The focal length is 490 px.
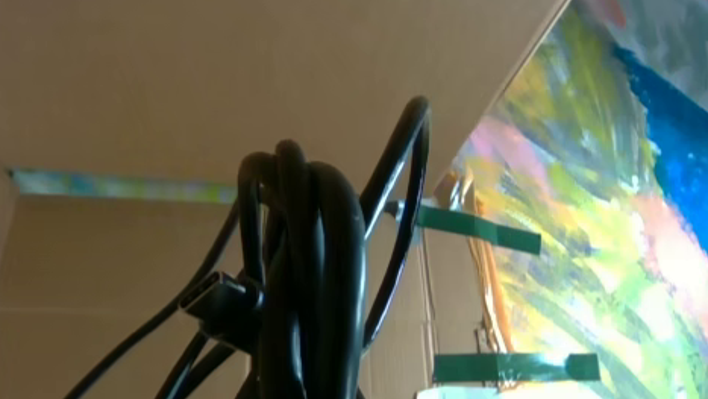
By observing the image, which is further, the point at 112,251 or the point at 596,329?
the point at 596,329

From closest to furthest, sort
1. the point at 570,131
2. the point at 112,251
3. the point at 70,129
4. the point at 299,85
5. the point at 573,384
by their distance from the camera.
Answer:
the point at 299,85, the point at 70,129, the point at 112,251, the point at 573,384, the point at 570,131

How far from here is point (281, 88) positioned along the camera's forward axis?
63.5 cm

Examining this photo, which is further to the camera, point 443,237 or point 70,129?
point 443,237

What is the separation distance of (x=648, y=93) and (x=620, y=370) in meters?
0.707

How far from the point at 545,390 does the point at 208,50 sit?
2.553 ft

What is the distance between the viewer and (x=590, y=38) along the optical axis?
132.7cm

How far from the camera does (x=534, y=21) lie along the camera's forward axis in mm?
567

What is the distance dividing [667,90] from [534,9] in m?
0.937

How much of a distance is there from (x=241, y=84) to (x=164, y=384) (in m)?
0.427

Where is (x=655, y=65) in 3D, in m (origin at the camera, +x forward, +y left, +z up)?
(1.320, -0.760, 0.337)

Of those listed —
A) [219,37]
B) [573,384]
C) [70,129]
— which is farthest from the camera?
[573,384]

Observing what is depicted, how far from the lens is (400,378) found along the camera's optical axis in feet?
2.726

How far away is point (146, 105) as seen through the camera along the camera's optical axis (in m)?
0.654

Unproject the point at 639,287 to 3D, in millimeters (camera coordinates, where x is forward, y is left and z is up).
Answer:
(1011, -560, -175)

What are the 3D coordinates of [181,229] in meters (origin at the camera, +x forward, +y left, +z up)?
(0.866, 0.313, -0.055)

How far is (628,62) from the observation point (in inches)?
51.48

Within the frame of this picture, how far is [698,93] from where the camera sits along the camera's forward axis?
1.297 m

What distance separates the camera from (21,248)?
31.13 inches

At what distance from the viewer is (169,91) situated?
0.631 meters

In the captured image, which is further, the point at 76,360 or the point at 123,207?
the point at 123,207

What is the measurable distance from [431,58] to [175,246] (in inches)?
21.21

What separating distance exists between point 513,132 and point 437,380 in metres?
0.580
